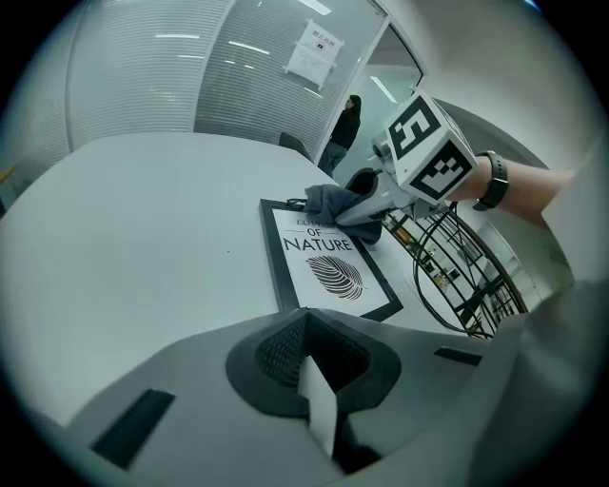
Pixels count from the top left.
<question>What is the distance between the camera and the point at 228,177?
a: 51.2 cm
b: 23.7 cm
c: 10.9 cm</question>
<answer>b</answer>
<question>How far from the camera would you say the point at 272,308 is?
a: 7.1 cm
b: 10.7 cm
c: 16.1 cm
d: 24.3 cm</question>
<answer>b</answer>
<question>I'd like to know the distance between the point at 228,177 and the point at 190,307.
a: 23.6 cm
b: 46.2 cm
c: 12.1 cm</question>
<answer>a</answer>
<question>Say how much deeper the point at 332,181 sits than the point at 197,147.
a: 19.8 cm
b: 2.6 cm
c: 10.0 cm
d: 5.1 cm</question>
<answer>a</answer>
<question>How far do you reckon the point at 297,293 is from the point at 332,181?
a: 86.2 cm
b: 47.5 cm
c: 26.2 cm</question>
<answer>b</answer>
